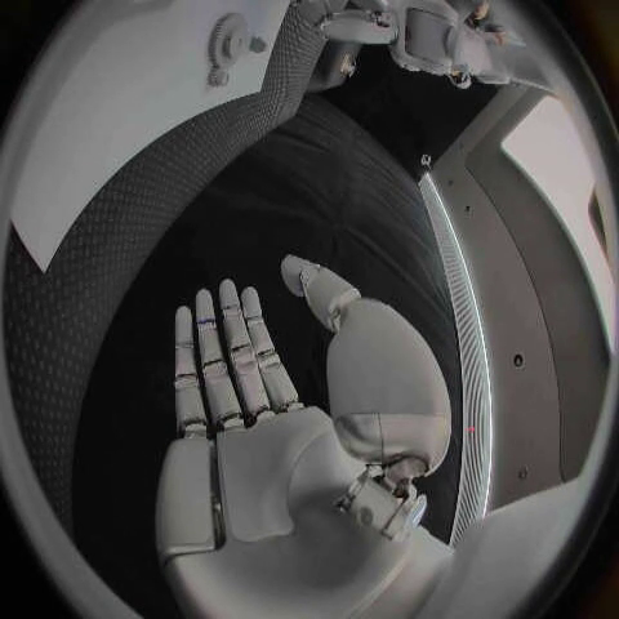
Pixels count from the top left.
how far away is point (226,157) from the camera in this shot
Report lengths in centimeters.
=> 27.7 cm
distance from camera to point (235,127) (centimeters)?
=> 24.2 cm
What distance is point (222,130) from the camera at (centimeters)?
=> 21.3 cm
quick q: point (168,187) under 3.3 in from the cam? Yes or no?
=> no
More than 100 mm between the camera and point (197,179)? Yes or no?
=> yes
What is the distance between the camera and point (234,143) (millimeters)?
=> 275 mm
